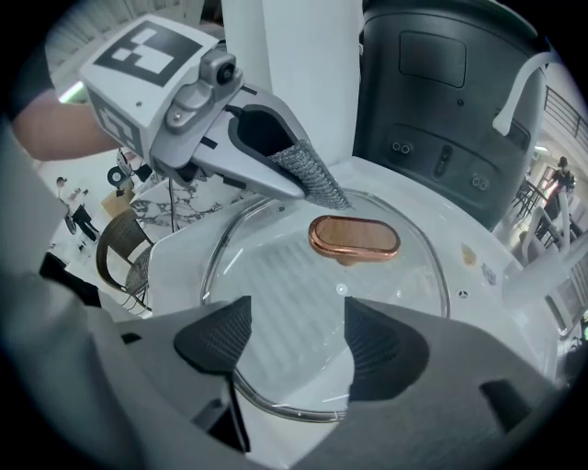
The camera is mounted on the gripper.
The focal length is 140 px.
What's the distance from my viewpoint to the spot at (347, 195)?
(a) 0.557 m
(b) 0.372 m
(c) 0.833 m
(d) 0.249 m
d
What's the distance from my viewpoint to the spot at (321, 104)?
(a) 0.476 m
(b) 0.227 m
b
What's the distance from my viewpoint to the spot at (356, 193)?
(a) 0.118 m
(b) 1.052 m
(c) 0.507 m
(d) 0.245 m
d
